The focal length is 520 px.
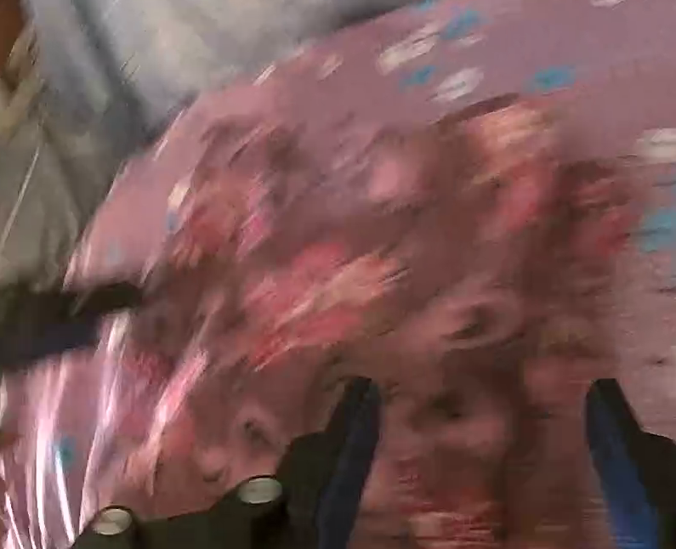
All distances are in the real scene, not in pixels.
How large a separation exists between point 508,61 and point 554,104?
60mm

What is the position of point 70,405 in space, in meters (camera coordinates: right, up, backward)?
(-0.197, -0.092, -0.335)

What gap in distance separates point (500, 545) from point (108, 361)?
0.291 m

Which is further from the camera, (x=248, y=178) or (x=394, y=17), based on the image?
(x=394, y=17)

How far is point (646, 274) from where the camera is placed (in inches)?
5.80

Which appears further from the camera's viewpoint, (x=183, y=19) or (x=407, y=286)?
(x=183, y=19)

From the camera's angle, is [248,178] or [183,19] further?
[183,19]

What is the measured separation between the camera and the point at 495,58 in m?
0.275

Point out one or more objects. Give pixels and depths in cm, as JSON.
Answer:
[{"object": "black bar", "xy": [34, 322], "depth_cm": 17.9}]

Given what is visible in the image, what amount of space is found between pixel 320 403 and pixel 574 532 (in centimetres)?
7.9

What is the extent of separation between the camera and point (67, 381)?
0.355 meters

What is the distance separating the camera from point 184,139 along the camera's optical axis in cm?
51.0

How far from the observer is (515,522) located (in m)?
0.117

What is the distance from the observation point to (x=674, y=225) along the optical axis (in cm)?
14.9

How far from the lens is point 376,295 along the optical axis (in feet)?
0.510

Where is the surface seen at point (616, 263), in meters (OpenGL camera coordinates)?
(0.090, 0.003, -0.153)

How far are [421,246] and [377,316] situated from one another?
0.026m

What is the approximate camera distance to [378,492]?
12.2cm
